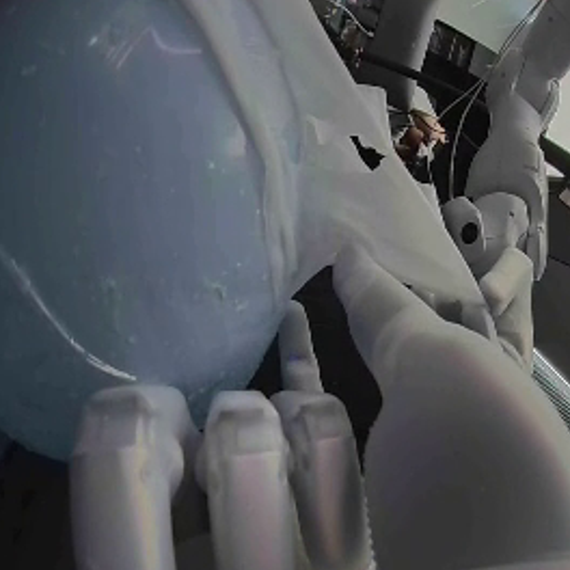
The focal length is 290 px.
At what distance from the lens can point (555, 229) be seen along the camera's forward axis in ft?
4.25

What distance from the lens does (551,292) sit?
1.25m

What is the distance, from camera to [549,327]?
1219 mm

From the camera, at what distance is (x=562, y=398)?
1.01 m

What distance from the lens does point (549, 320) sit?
123.0 cm
